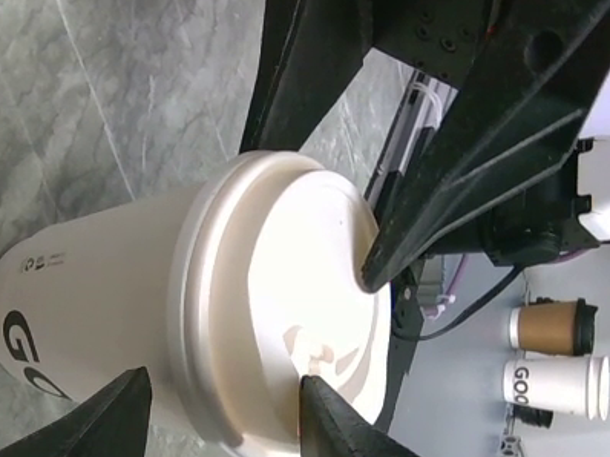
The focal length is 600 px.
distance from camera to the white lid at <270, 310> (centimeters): 15
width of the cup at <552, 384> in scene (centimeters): 7
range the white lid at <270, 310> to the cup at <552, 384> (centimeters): 80
